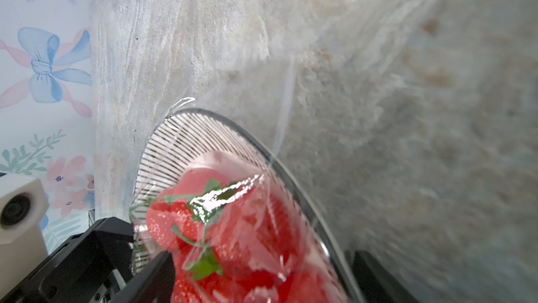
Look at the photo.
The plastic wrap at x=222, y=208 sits 0.032 metres from the gripper's fingertips.
